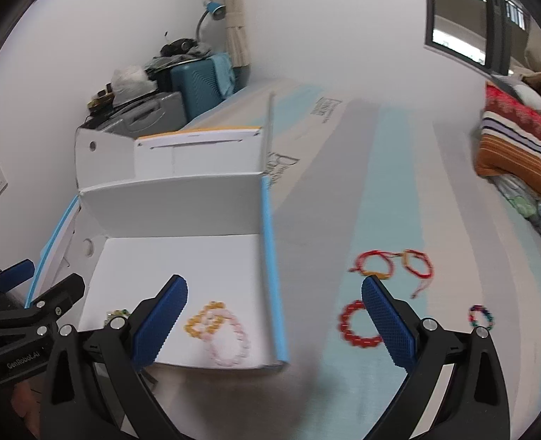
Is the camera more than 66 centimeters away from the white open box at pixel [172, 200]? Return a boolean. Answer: False
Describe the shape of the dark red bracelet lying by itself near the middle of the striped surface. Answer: It is a rounded loop, like a ring.
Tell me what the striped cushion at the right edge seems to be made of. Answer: It seems to be made of woven fabric.
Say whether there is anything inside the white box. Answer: Yes, there are some beaded bracelets inside the white box.
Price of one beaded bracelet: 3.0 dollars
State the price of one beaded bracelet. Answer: 3.0 dollars
